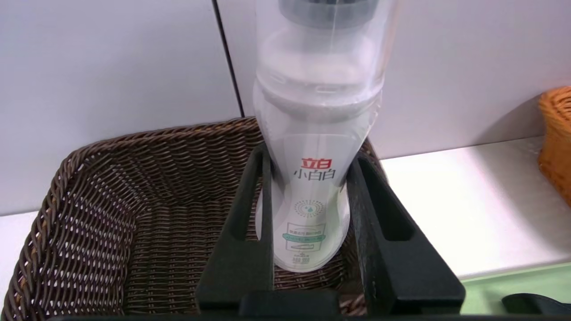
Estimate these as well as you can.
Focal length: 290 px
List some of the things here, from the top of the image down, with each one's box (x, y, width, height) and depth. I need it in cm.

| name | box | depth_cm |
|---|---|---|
| brown wicker basket | [538, 86, 33, 120] | 32.6 |
| brown wicker basket | [1, 118, 363, 203] | 33.8 |
| black plastic object | [502, 293, 69, 22] | 24.6 |

